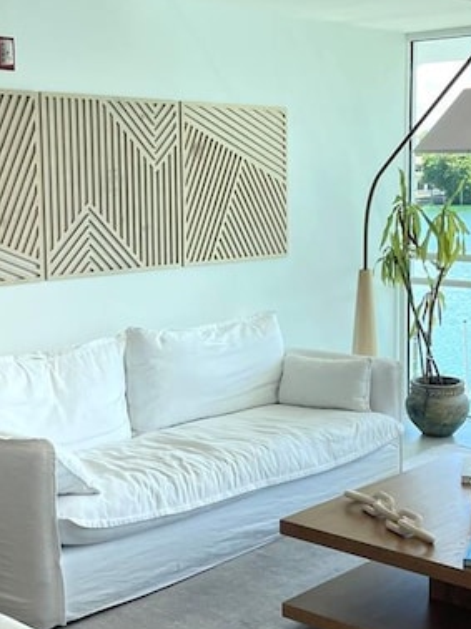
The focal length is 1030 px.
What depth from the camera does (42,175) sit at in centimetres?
442

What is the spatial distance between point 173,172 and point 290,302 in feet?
3.84

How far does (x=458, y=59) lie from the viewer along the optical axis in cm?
628

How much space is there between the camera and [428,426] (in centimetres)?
584

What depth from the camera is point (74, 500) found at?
3.52 meters

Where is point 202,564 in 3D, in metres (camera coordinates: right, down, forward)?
(-0.13, 0.96, 3.96)

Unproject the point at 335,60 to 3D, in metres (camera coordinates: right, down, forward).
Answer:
(0.58, -1.47, 5.91)

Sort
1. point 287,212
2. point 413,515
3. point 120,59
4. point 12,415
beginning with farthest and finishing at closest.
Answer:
1. point 287,212
2. point 120,59
3. point 12,415
4. point 413,515

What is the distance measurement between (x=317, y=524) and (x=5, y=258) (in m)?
1.82

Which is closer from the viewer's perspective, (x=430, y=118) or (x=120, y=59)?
(x=120, y=59)

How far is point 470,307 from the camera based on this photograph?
6388 millimetres

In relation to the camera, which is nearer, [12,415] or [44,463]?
[44,463]

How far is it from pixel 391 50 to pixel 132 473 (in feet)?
11.9

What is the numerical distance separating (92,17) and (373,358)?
2.04 m

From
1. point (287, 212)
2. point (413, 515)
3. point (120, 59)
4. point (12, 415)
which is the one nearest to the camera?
point (413, 515)

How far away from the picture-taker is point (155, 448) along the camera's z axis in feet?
13.8

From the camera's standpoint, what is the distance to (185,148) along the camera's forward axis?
5058 mm

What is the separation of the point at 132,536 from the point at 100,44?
2238mm

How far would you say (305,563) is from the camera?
404 centimetres

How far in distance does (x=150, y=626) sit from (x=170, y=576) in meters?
0.35

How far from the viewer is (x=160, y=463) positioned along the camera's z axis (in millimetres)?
3968

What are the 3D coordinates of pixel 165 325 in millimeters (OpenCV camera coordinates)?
(-341, 52, 5068)
